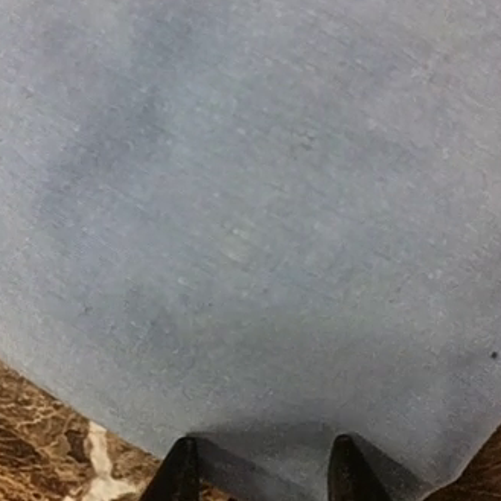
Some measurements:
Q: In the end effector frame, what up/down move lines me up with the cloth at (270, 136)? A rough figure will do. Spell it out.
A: six centimetres up
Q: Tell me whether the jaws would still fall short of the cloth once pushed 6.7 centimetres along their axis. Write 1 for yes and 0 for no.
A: 0
